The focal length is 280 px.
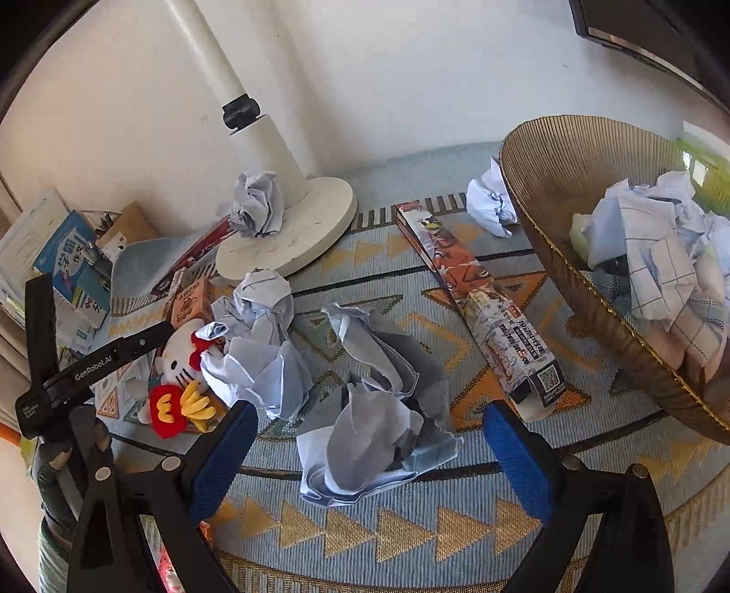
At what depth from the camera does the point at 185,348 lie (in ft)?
0.541

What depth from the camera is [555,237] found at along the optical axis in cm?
14.9

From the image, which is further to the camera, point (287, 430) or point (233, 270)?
point (233, 270)

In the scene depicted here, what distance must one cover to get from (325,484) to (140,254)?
44.1cm

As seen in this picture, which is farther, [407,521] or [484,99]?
[484,99]

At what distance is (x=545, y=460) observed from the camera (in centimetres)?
6.3

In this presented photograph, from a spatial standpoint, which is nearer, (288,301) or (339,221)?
(288,301)

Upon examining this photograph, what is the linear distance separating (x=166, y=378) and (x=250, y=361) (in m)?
0.099

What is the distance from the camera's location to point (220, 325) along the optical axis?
0.434 ft

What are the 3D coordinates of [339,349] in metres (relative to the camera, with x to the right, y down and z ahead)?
(-0.017, 0.016, 0.170)

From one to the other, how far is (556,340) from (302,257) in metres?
0.187

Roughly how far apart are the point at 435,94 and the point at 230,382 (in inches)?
12.83

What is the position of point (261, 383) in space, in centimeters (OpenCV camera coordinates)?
(-5.0, 2.8, 12.4)

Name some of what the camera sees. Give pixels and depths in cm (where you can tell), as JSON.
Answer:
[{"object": "crumpled paper", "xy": [369, 433], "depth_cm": 8.3}, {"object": "Hello Kitty plush", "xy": [180, 365], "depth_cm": 16.0}, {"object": "ribbed brown basket", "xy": [570, 255]}]

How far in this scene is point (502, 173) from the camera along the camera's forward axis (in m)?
0.109

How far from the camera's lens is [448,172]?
0.247 meters

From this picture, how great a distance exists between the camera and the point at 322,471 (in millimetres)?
83

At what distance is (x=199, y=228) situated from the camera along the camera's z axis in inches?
14.75
